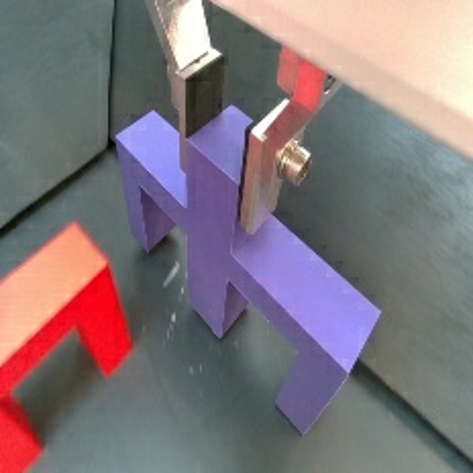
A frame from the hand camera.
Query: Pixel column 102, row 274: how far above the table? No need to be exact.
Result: 6 cm.
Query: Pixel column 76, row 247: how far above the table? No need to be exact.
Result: 7 cm.
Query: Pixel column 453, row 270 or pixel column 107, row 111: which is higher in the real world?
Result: Pixel column 453, row 270.
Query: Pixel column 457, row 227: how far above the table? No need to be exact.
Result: 6 cm.
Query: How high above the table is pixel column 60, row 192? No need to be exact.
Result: 0 cm.
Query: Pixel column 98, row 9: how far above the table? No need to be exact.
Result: 7 cm.
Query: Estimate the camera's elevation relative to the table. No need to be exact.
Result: 19 cm.
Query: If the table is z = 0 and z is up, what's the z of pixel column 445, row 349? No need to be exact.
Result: 3 cm.
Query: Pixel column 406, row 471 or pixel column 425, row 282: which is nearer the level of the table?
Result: Pixel column 406, row 471.
